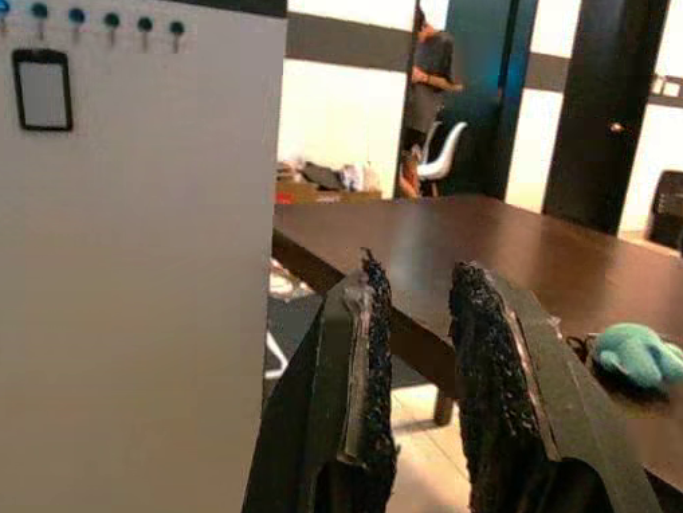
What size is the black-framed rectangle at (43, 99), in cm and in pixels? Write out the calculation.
Real size ≈ 9.3 cm
Opposite edges: (39, 48), (46, 131)
Apparent size = sqrt((46 - 39)^2 + (131 - 48)^2) = 83 px
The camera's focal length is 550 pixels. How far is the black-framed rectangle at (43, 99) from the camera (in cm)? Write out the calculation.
Depth = focal length * real size / apparent size = 550 * 9.3 / 83 = 61.6 cm
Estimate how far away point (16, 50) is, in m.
0.602
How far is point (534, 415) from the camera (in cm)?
7.1
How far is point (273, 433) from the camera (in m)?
0.074
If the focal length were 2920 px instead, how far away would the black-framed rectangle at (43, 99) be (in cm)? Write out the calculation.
Depth = focal length * real size / apparent size = 2920 * 9.3 / 83 = 327.2 cm
